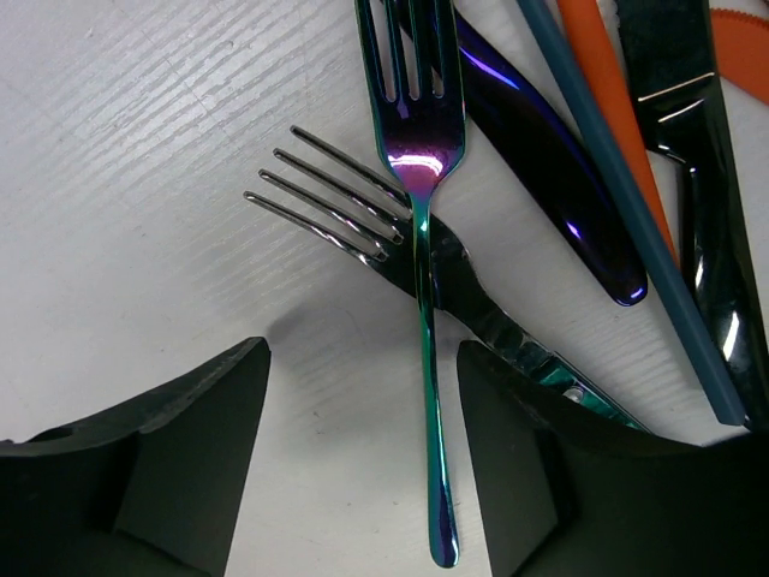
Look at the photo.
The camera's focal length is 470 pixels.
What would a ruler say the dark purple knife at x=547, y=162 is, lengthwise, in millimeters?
Approximately 85 mm.
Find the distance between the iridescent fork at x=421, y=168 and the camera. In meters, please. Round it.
It's about 0.12 m away.
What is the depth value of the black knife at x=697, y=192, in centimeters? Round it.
I'd estimate 12 cm.
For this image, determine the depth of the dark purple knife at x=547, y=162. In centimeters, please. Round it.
Depth: 12 cm.
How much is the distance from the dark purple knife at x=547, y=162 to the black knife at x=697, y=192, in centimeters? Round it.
Approximately 4 cm.
